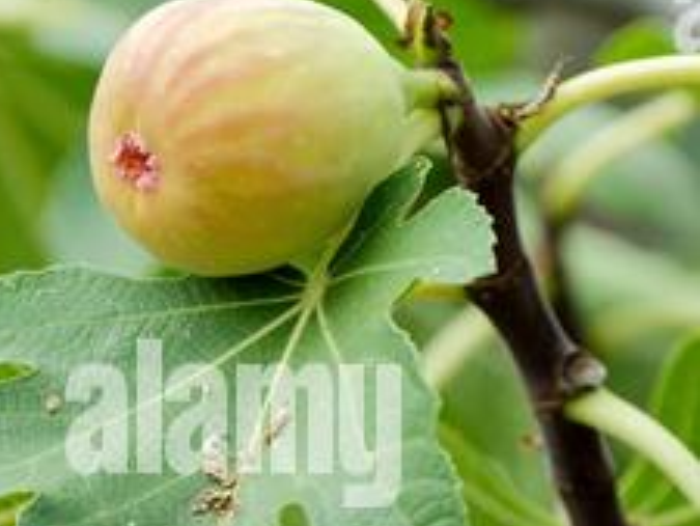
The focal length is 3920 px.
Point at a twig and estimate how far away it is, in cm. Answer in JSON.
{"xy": [561, 443], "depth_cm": 64.0}
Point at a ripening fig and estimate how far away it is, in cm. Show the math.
Location: (244, 129)
Endpoints: (94, 172), (406, 76)
Size in pixels = sqrt((406 - 94)**2 + (172 - 76)**2) = 326 px
True size ~ 4.8 cm
Depth = focal length * true size / size in pixels = 3920 * 4.8 / 326 = 57.7 cm
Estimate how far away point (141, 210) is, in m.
0.58
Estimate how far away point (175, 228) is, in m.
0.58
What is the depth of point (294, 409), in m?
0.60
